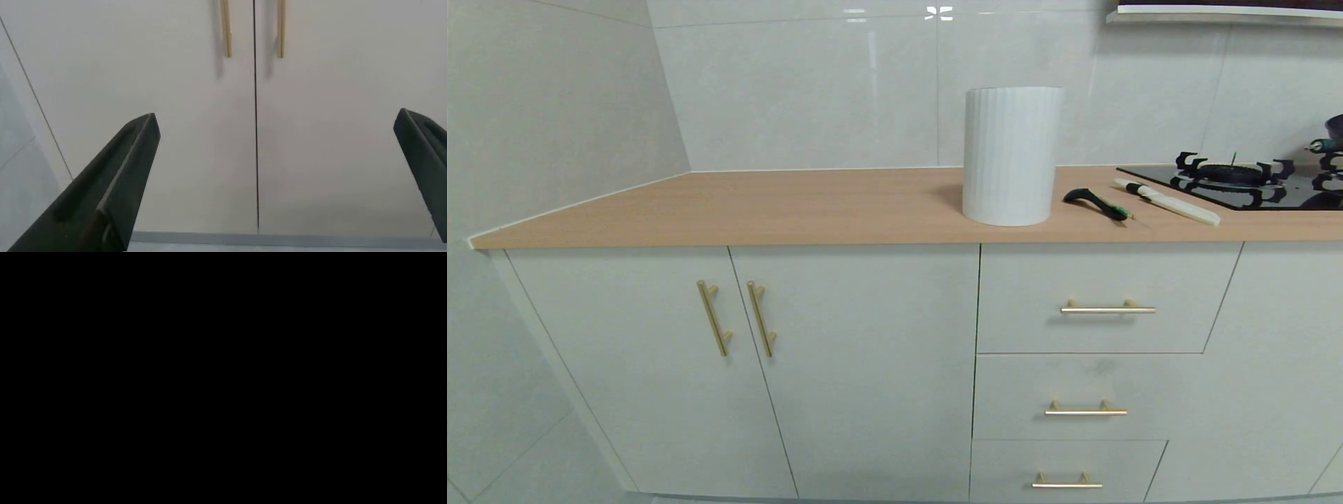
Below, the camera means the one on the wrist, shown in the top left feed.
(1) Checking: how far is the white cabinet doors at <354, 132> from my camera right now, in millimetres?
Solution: The photo places the white cabinet doors at <354, 132> at a depth of 539 millimeters.
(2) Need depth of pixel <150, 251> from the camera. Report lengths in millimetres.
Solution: The camera sees pixel <150, 251> at a depth of 829 millimeters.
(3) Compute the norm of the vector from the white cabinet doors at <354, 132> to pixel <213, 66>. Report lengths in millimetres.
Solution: The direct distance between the white cabinet doors at <354, 132> and pixel <213, 66> works out to 267 millimeters.
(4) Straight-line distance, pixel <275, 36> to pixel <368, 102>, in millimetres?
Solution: In the real scene, pixel <275, 36> and pixel <368, 102> are separated by 189 millimeters, point to point.
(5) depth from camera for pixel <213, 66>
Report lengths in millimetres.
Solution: Seen from the camera, pixel <213, 66> lies at a depth of 506 millimeters.
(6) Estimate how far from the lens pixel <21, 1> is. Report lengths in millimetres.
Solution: Pixel <21, 1> lies at roughly 492 millimeters from the camera.
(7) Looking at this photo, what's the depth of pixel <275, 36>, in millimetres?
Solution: In this image, the depth of pixel <275, 36> is roughly 468 millimeters.
